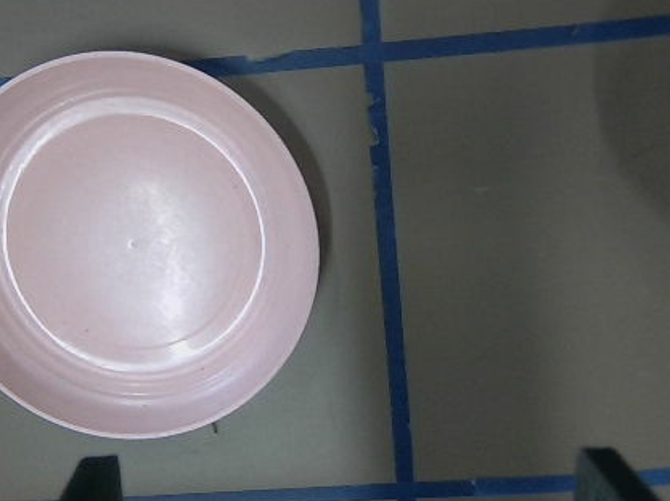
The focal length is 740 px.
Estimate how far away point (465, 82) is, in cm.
38.3
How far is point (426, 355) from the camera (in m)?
0.41
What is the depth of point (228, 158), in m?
0.39
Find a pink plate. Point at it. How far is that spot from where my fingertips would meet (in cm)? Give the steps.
Where the fingertips would meet: at (343, 469), depth ≈ 16.0 cm
Pink plate: at (122, 227), depth ≈ 40.3 cm
Ahead = object depth - fingertip depth = 40.3 - 16.0 = 24.3 cm
Right of the fingertips ≈ -10.0 cm
Down from the fingertips ≈ -4.4 cm
Distance = sqrt(ahead^2 + right^2 + down^2) = sqrt(24.3^2 + (-10.0)^2 + (-4.4)^2) = 26.6 cm
